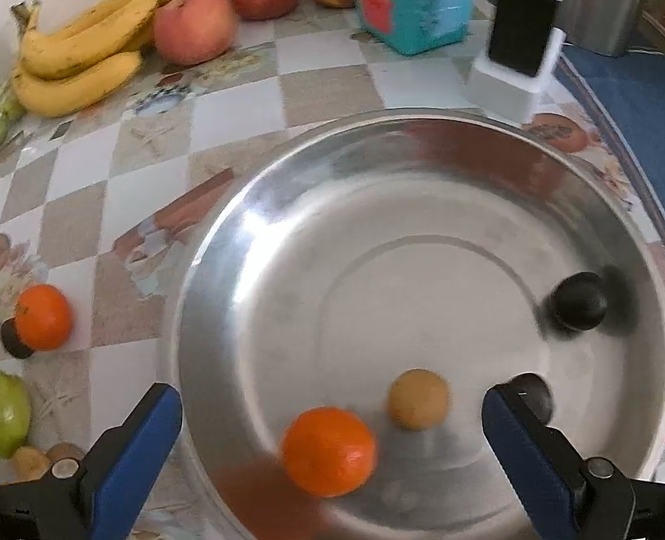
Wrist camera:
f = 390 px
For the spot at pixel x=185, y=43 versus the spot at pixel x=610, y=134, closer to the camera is the spot at pixel x=610, y=134.
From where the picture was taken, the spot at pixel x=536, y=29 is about 17.0 cm away.
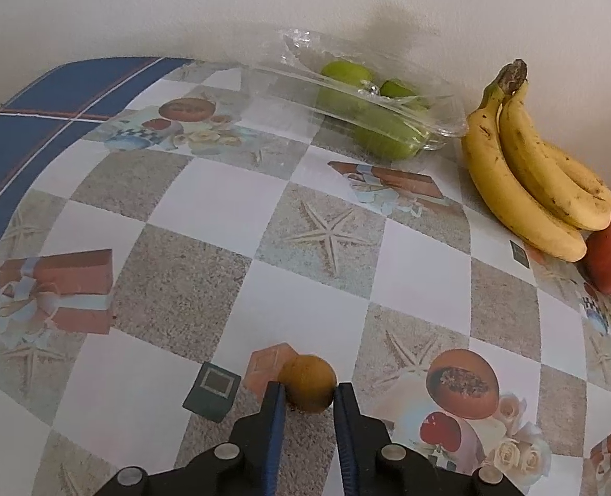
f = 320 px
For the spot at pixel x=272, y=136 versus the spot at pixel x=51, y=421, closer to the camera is the spot at pixel x=51, y=421.
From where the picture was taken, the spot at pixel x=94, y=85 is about 28.2 cm away.
